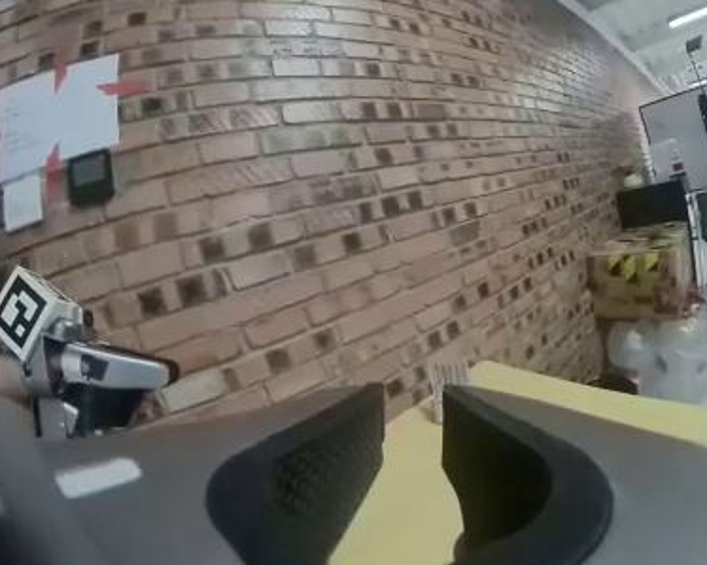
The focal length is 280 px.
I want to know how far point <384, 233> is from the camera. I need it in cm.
It's roughly 66cm from the lens.
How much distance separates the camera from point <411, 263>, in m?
It's about 0.69m away.
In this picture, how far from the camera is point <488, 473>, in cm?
I'd say 8cm.
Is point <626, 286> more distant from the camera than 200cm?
no
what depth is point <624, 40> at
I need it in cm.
I'd estimate 174cm.
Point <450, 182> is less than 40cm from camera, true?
no
